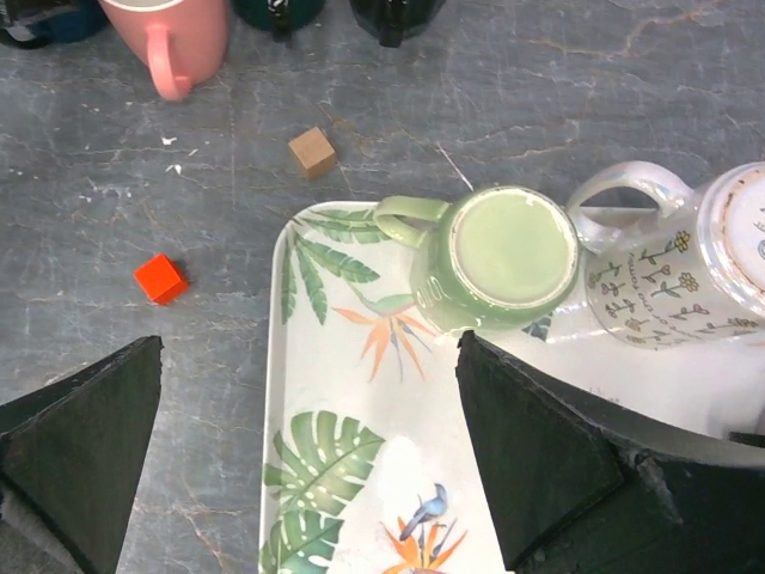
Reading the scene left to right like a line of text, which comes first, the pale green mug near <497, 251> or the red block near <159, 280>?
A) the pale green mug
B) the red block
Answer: B
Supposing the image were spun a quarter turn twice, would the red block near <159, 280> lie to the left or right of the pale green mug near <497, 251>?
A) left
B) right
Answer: B
